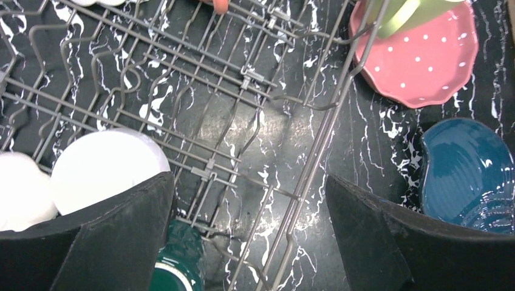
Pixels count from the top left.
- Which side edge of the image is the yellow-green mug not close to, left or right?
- Left.
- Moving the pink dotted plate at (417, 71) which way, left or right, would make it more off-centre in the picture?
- Right.
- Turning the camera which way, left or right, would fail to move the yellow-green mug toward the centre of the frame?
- Left.
